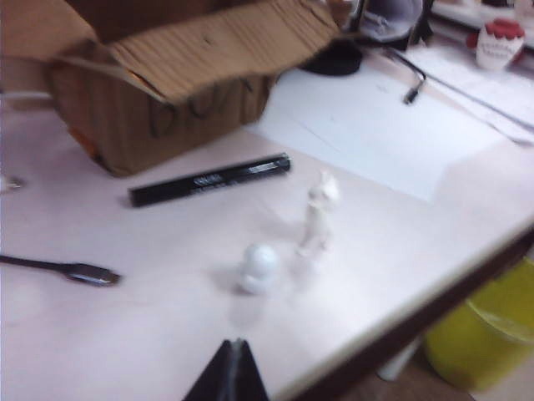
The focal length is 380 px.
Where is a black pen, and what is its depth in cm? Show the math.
Pixel: (210, 179)
Opposite edges: (129, 199), (291, 162)
Size in the image = √((291 - 129)² + (199 - 162)²) = 166 px
Actual size ≈ 14.0 cm
Depth = focal length × actual size / size in the image = 380 × 14.0 / 166 = 32.0 cm
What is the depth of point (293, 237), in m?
0.286
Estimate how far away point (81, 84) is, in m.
0.252
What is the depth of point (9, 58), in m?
0.206
